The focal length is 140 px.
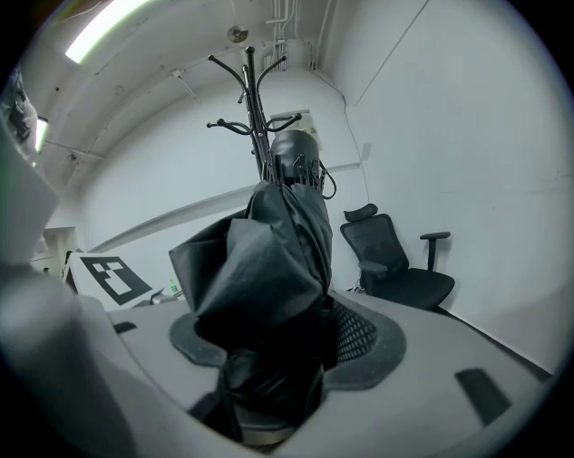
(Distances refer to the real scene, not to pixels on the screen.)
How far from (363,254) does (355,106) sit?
1534 millimetres

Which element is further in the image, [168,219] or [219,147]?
[168,219]

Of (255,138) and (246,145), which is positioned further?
(246,145)

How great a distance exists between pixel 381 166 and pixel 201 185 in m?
1.818

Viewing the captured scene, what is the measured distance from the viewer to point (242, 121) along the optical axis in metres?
1.213

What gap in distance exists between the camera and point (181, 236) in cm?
143.5

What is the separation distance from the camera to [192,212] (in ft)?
4.624

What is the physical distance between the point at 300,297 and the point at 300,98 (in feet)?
6.278

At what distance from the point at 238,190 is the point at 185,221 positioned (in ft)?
2.582

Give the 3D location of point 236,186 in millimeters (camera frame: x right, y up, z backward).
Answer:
(-508, 419, -1281)

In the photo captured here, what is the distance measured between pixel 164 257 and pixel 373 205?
256.9 cm

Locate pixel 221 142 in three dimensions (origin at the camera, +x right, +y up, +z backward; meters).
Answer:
(-0.706, 0.928, -1.234)

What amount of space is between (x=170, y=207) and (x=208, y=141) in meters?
0.862

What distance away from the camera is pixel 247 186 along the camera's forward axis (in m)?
1.293

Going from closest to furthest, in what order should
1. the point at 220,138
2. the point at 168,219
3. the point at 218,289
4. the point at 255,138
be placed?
the point at 218,289, the point at 255,138, the point at 220,138, the point at 168,219

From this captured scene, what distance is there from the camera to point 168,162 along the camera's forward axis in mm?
1225

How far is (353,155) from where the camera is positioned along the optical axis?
1255 millimetres

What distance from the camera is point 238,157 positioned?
1.254m

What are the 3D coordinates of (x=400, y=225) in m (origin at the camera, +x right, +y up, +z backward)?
(1.018, 0.020, -1.022)

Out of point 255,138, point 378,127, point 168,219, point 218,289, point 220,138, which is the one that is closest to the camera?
point 218,289

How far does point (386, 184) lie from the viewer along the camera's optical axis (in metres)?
1.068

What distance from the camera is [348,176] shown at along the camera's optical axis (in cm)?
130.5

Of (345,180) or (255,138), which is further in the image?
(345,180)
